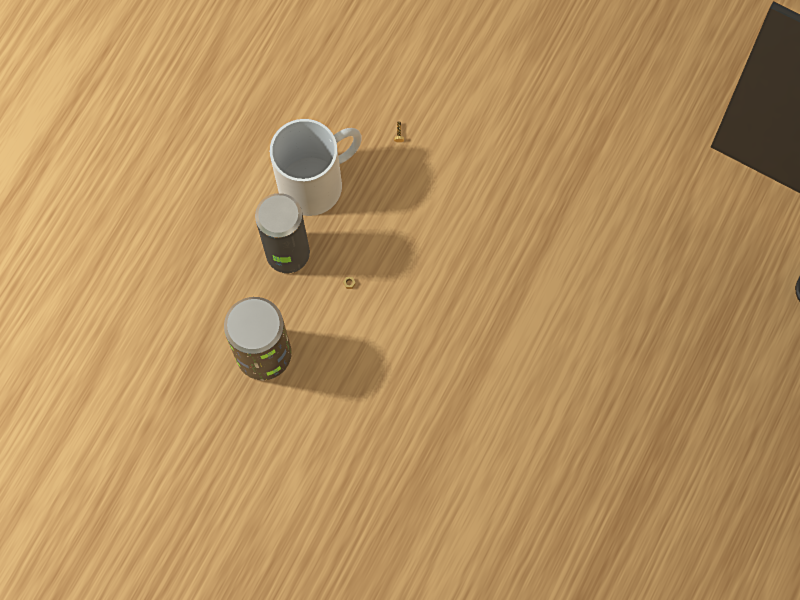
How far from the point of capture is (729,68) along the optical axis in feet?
6.521

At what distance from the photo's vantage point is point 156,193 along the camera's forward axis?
194.8 centimetres

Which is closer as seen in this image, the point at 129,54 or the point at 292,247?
the point at 292,247

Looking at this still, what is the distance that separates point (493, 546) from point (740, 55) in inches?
27.17

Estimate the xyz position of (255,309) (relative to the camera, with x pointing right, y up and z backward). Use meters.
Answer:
(-0.160, -0.011, -1.772)

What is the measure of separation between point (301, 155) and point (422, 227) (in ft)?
0.565

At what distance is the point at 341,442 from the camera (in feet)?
6.067

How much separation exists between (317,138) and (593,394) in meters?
0.443

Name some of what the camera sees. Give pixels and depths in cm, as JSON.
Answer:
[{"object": "mug", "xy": [308, 159], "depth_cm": 195.4}]

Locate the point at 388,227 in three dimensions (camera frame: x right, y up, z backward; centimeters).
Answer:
(-1.4, 8.8, -193.0)

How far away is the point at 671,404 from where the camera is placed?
185.7cm

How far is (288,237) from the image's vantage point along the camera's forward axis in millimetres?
1797

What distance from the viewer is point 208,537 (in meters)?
1.818

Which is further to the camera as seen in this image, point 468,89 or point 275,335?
point 468,89

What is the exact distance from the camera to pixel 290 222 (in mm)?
1791

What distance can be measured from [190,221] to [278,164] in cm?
13.1

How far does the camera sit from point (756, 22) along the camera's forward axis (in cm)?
200.7
